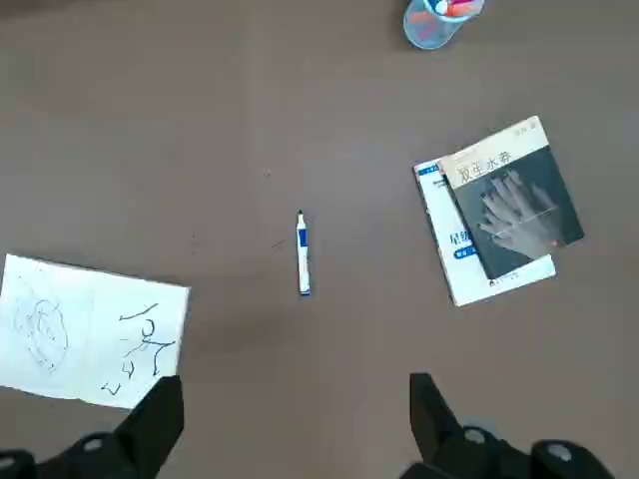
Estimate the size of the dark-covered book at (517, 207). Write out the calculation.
Physical size ≈ 20.8 cm
Edge pixels: (488, 137), (538, 258)
Apparent size = √((538 − 488)² + (258 − 137)²) = 131 px
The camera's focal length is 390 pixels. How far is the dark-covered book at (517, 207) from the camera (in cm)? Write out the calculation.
Depth = focal length × physical size / apparent size = 390 × 20.8 / 131 = 61.9 cm
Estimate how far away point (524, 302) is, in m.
0.640
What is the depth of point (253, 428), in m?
0.643
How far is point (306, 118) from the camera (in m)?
0.612
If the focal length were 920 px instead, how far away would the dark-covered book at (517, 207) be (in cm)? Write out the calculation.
Depth = focal length × physical size / apparent size = 920 × 20.8 / 131 = 146.1 cm
